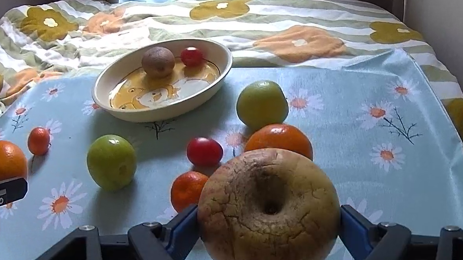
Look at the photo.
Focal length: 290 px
the wrinkled brown apple at (269, 211) to the small red tomato at (203, 151) dist: 169 mm
the small red tomato at (203, 151) width across: 36 mm
the wrinkled brown apple vs the flowered quilt at (72, 37) farther: the flowered quilt
lens-to-small red tomato at (203, 151) distance: 277 mm
